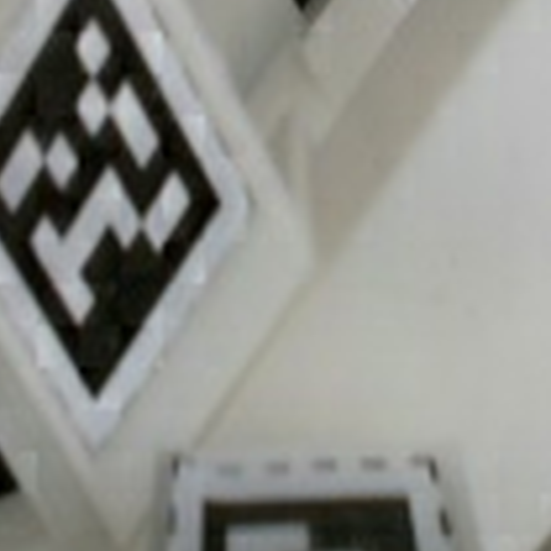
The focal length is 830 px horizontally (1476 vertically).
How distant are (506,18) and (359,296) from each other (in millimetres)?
24

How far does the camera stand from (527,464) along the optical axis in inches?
3.93

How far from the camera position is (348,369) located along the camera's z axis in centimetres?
9.8

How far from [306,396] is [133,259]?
22 millimetres

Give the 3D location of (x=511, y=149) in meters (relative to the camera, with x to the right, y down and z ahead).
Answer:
(0.026, -0.008, 0.093)

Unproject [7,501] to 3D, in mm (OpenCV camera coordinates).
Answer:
(-40, 19, 124)

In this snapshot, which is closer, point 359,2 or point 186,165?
point 186,165

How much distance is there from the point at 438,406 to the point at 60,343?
45mm

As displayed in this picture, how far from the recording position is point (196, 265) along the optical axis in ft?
0.317

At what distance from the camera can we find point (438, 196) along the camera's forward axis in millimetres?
94

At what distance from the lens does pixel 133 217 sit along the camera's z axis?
0.096 meters

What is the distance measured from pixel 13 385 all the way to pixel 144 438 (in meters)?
0.020

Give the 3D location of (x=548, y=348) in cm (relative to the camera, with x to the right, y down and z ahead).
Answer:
(3.2, 0.5, 9.7)

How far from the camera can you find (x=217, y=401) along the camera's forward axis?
0.100 meters

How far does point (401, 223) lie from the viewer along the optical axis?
95 millimetres

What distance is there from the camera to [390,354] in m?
0.098

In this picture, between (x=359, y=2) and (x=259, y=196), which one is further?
(x=359, y=2)

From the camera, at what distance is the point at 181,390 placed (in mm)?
100

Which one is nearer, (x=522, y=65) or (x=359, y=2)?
(x=522, y=65)
